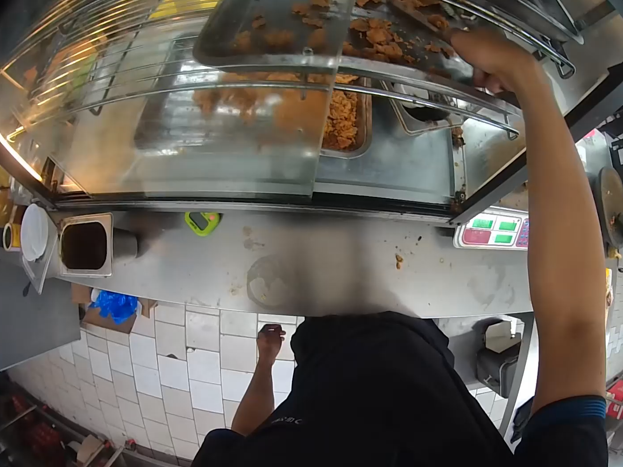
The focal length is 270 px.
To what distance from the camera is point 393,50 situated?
254 millimetres

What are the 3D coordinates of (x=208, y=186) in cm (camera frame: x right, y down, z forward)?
(-16.2, -7.2, 40.0)

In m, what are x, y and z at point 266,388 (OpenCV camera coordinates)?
(-0.108, 0.330, 0.516)

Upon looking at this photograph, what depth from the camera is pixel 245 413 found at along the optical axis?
435 millimetres

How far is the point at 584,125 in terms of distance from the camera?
0.159 metres

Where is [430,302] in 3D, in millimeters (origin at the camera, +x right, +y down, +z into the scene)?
(259, 152, 548)

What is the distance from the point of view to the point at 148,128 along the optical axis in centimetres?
38.8

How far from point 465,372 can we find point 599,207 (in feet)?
3.501

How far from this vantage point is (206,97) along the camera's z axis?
0.407 metres

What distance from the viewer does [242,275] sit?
0.529 meters

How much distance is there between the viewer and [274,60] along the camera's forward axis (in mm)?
203

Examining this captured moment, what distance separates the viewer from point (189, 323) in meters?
1.222

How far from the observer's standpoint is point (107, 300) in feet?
2.906

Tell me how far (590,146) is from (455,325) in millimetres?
1093

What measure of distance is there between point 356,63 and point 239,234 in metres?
0.403

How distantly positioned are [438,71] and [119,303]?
1.275 m
